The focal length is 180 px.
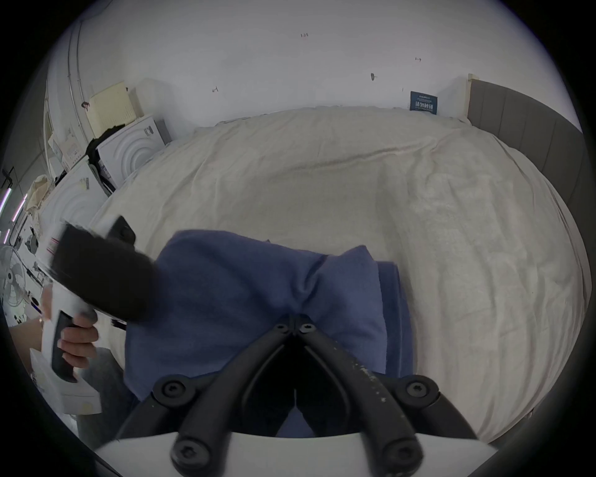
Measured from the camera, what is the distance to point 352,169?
0.805 feet

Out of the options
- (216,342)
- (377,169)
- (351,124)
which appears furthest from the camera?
(351,124)

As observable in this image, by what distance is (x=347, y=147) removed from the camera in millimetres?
298

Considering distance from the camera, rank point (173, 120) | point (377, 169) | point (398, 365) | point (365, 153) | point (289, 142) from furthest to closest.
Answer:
point (173, 120) > point (289, 142) > point (365, 153) > point (377, 169) > point (398, 365)

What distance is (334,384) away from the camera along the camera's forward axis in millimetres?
49

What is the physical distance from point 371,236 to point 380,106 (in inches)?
39.67

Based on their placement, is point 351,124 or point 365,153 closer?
point 365,153

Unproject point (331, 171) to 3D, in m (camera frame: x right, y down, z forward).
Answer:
(0.049, -0.101, 0.250)

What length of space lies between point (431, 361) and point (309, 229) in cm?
16.7

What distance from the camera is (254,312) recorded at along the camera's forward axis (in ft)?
0.395

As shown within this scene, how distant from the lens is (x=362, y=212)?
7.39 inches

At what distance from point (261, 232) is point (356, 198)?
12.0cm

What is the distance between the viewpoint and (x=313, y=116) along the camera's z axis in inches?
20.85

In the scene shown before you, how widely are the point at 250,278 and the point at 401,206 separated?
18.1cm

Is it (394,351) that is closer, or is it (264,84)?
(394,351)

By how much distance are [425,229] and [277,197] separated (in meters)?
0.185

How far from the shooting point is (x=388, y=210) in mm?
183

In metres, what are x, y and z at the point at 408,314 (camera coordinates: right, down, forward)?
(0.083, 0.057, 0.109)

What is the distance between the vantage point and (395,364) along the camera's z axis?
0.292 ft

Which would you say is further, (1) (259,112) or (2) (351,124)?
(1) (259,112)

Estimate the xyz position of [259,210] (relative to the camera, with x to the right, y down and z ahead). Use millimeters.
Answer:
(-50, -37, 218)

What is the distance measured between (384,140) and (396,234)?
264 millimetres

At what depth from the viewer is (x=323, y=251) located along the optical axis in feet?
0.542
